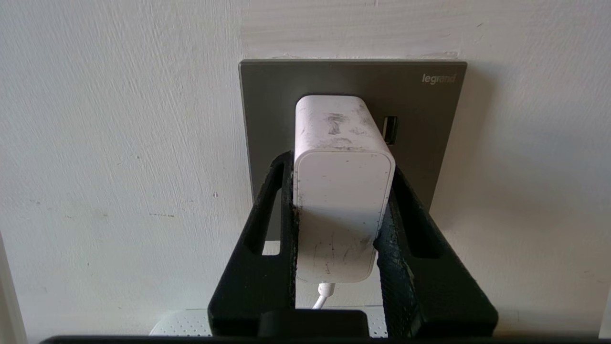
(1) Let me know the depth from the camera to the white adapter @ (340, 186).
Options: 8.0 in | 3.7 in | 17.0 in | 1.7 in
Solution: 3.7 in
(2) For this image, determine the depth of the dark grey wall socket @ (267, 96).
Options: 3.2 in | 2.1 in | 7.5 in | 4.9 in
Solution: 4.9 in
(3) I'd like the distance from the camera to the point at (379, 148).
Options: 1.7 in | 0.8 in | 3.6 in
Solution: 3.6 in
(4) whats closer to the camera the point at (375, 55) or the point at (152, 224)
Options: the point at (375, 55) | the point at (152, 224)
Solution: the point at (375, 55)
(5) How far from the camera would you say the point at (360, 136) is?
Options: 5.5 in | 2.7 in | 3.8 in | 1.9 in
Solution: 3.8 in
